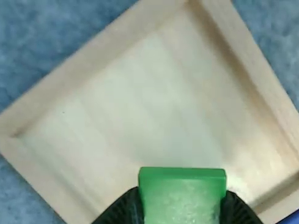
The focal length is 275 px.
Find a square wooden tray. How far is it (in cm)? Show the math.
Location: (169, 104)
Edge pixels: (54, 209), (272, 71)
Size in the image = √((272 - 54)² + (209 - 71)²) = 258 px
Physical size ≈ 12.0 cm
Depth = focal length · physical size / size in the image = 275 · 12.0 / 258 = 12.8 cm
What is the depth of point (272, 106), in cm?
12.6
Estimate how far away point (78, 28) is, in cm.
12.1
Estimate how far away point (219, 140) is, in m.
0.136
